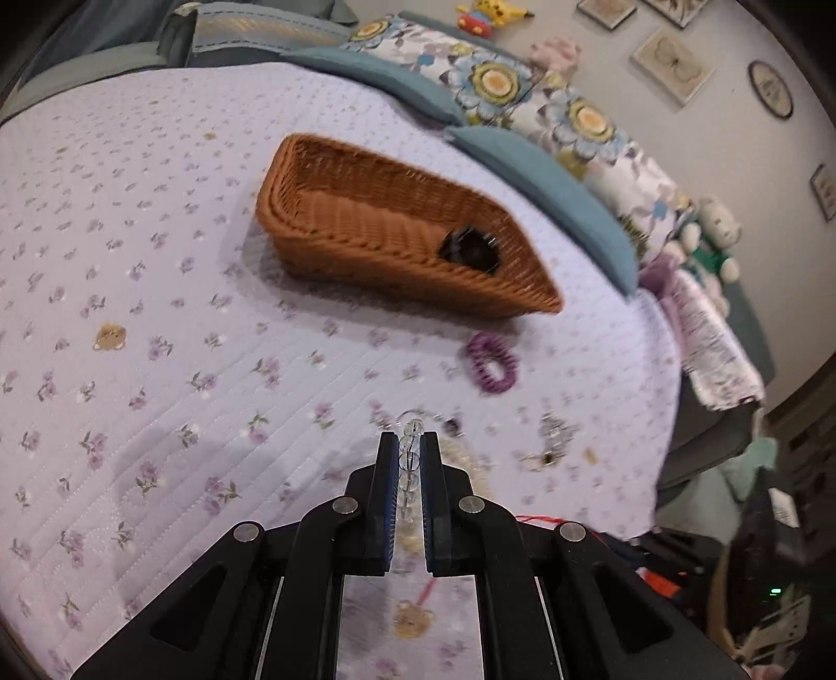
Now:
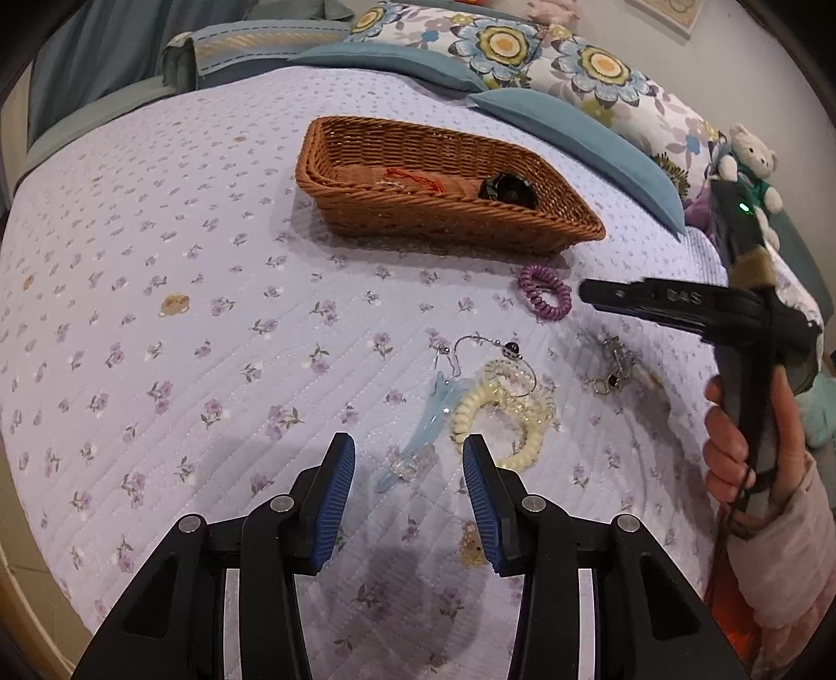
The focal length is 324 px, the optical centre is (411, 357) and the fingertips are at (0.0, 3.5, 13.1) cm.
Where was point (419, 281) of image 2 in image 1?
[367, 341]
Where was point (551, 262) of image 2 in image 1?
[502, 327]
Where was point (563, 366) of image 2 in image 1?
[502, 443]
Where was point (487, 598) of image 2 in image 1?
[419, 667]
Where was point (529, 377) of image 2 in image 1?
[467, 457]
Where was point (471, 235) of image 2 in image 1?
[427, 294]
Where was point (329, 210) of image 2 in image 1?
[286, 251]
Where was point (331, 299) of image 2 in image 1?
[274, 357]
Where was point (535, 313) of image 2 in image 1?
[480, 385]
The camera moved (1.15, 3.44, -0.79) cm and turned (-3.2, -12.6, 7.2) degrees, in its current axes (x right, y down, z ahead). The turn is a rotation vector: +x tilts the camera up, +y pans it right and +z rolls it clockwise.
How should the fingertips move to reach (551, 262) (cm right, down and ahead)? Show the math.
Match in image 1: (502, 327)
Lens distortion: too large to triangulate
Estimated depth: about 30.3 cm
Right of the camera: about 14.6 cm
Down from the camera: about -9.9 cm
From the fingertips = (right, down, depth) - fingertips = (14.6, -9.9, 30.3) - (0.0, 3.5, 13.1) = (14.6, -13.4, 17.2) cm
Between the fingers? no
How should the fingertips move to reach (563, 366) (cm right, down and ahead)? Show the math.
Match in image 1: (502, 443)
Lens distortion: too large to triangulate
Estimated depth: about 22.3 cm
Right of the camera: about 11.4 cm
Down from the camera: about 0.6 cm
From the fingertips = (right, down, depth) - fingertips = (11.4, 0.6, 22.3) - (0.0, 3.5, 13.1) = (11.4, -2.9, 9.2) cm
Between the fingers? no
